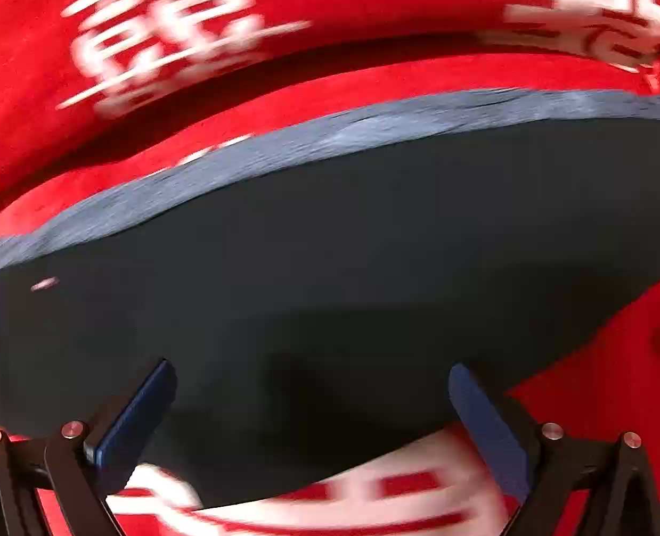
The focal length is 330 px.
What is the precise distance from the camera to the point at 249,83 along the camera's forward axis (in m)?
0.25

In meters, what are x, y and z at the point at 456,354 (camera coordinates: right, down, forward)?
(0.066, 0.045, 0.158)

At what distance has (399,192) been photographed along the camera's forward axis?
18.2 cm

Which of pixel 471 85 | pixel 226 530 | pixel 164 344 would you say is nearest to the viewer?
pixel 226 530

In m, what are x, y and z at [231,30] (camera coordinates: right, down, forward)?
(-0.066, -0.166, 0.177)

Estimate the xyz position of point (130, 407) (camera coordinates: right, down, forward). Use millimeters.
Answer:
(-56, 40, 75)

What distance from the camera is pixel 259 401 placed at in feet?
0.52

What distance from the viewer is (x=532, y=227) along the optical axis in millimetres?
170

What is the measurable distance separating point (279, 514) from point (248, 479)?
0.03 metres

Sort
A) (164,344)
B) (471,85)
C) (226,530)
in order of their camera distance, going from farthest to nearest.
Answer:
(471,85) > (164,344) > (226,530)

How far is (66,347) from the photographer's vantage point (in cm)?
17.9

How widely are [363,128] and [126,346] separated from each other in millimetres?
207

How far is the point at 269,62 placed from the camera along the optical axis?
24.9 centimetres

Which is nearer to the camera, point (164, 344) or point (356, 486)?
point (356, 486)

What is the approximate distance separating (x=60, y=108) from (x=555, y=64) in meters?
0.46

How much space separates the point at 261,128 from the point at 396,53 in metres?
0.14

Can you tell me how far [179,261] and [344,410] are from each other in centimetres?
13.2

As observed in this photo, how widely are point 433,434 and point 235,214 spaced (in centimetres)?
16.6

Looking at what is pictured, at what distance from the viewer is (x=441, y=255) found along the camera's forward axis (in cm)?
17.2

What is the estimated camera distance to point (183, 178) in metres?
0.20

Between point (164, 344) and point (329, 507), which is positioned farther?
point (164, 344)

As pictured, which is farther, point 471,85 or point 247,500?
point 471,85

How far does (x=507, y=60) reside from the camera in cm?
23.1
